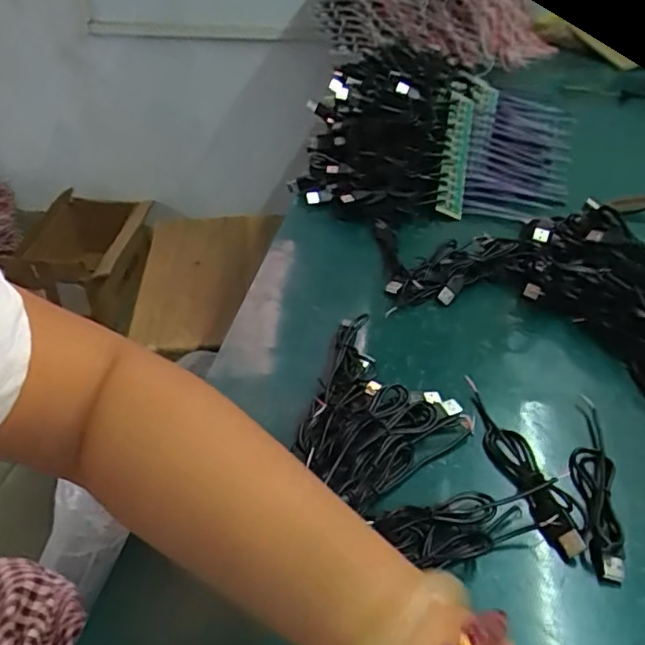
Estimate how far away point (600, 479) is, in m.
0.362
